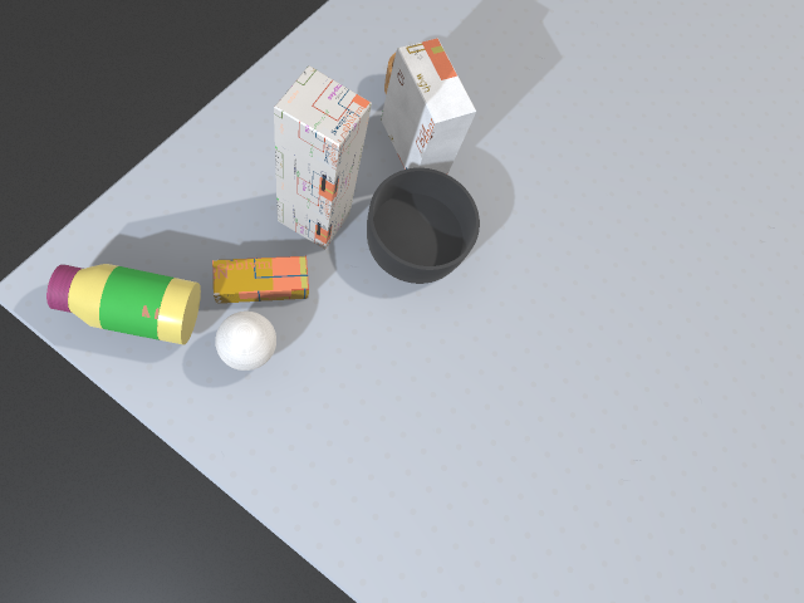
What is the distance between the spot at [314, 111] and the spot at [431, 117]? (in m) ~0.108 m
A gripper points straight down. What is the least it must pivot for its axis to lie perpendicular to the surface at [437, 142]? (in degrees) ~90 degrees
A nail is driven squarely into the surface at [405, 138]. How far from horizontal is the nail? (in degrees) ~0 degrees
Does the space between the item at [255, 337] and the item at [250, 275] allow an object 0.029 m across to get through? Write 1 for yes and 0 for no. 0
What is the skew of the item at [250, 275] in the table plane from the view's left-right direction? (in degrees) ~7 degrees
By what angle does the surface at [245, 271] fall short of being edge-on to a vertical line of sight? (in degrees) ~90 degrees
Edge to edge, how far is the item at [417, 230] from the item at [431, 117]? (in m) ~0.004 m
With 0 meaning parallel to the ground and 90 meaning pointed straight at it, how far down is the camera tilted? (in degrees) ~69 degrees
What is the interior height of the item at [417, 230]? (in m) ~0.031 m
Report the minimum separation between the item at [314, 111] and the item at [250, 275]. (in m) ~0.019 m
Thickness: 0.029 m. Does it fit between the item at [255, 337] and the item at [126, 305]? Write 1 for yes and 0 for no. 0
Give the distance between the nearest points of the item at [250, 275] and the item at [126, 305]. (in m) ~0.009 m
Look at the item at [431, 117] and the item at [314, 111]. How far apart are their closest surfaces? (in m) ~0.058 m
